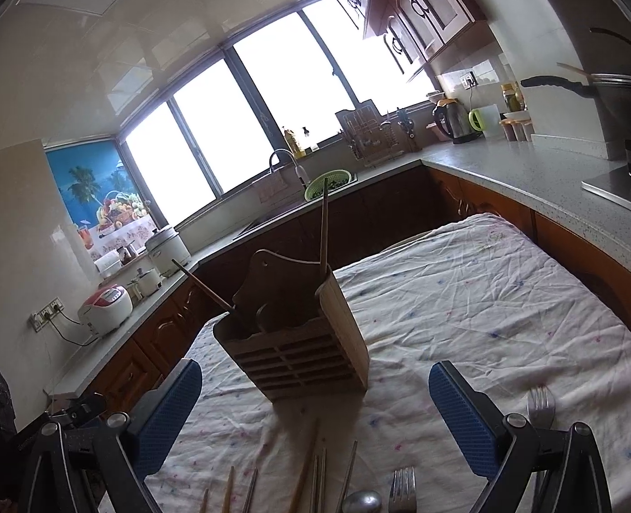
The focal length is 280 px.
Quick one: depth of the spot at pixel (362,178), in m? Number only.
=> 1.432
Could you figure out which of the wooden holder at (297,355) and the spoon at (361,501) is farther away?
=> wooden holder
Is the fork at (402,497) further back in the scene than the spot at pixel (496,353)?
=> No.
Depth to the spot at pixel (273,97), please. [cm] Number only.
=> 192.5
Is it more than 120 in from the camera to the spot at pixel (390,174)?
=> No.
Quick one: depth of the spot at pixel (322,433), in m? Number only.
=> 0.264
